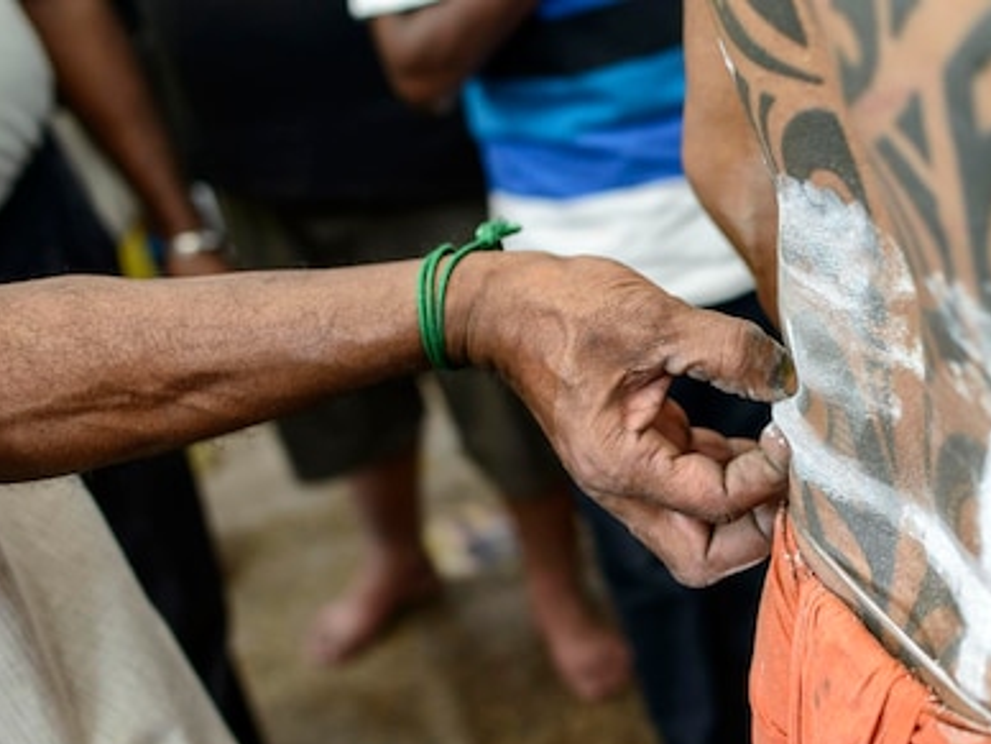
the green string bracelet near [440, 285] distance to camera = 42.7 inches.
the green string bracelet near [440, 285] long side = 2.8 inches.
